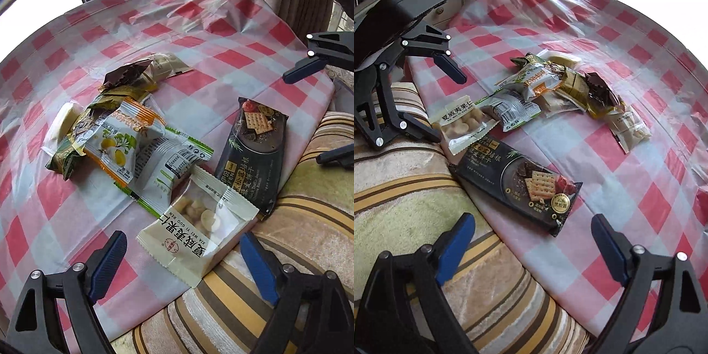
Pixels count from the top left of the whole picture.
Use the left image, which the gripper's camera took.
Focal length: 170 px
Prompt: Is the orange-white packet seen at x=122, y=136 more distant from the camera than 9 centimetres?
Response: Yep

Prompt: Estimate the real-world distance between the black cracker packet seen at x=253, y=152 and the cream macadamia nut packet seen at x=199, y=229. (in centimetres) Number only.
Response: 8.4

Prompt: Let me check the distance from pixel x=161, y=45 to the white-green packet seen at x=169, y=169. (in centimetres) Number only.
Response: 29.5

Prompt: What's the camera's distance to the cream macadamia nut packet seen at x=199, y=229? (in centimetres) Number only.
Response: 12.1

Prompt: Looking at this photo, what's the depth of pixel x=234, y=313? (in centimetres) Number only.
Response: 7.3

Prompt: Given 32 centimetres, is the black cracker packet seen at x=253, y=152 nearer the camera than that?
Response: Yep

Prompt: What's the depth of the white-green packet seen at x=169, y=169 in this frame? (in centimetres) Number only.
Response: 13.4

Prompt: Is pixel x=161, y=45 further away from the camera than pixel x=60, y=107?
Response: Yep

